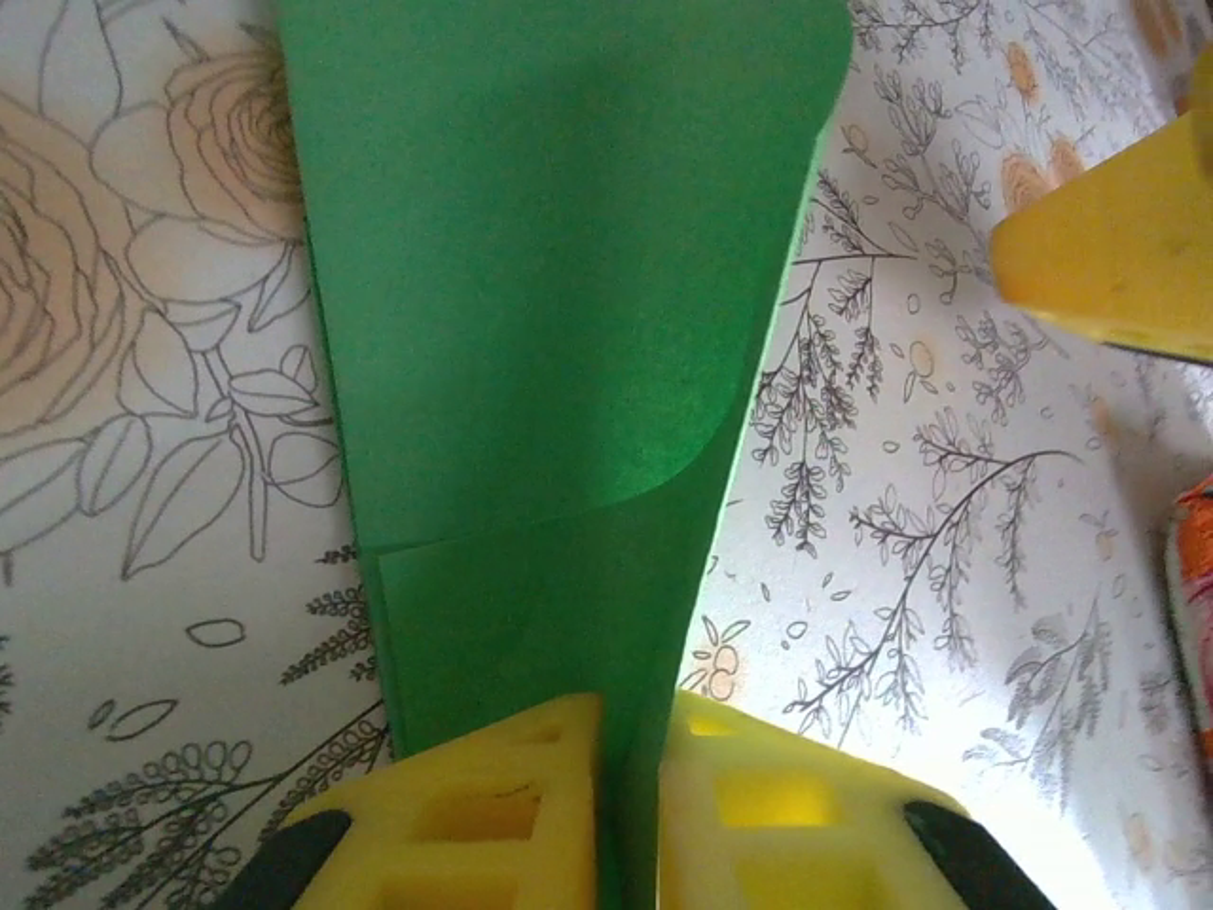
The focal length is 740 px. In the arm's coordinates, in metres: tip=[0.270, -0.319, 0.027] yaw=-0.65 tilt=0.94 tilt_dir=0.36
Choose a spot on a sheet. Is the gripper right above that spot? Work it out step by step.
Sheet: at (552, 323)
Going straight down, the gripper lands at: (627, 726)
Error right in the picture ≈ -0.015 m
Error up in the picture ≈ 0.051 m
Picture right, in the arm's axes = (cos(yaw), sin(yaw)) = (cos(-0.65), sin(-0.65)) = (0.796, -0.605)
Picture up, in the arm's axes = (-sin(yaw), cos(yaw)) = (0.605, 0.796)
Move = error right × picture right + error up × picture up = -0.015 × (0.796, -0.605) + 0.051 × (0.605, 0.796) = (0.019, 0.050) m
New position = tip + move = (0.270, -0.319) + (0.019, 0.050) = (0.289, -0.269) m
Distance to move = √(0.019² + 0.050²) = 0.053 m
Lined up (within 0.02 m)? 0.053 ≥ 0.02, so no
